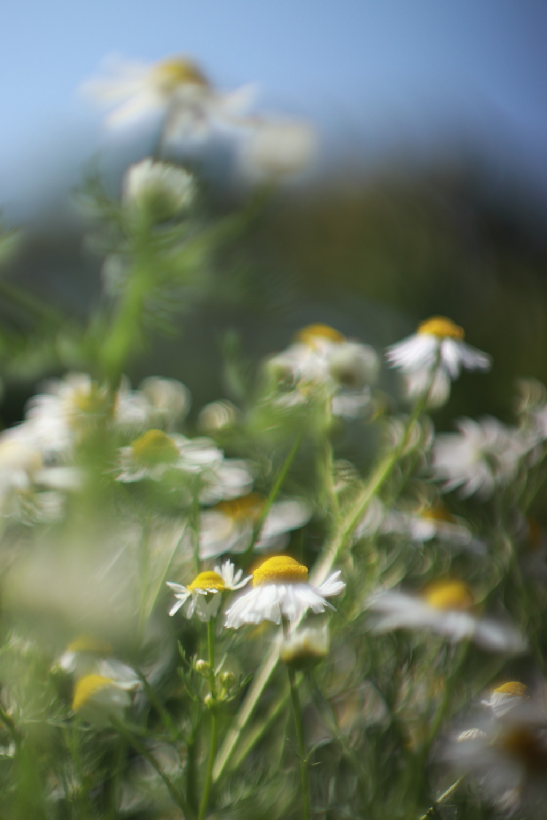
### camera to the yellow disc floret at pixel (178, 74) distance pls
5.9 inches

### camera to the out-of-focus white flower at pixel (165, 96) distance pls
5.8 inches

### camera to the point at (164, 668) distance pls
6.4 inches

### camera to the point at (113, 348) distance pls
5.2 inches

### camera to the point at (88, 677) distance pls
5.1 inches

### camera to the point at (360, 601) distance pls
6.0 inches

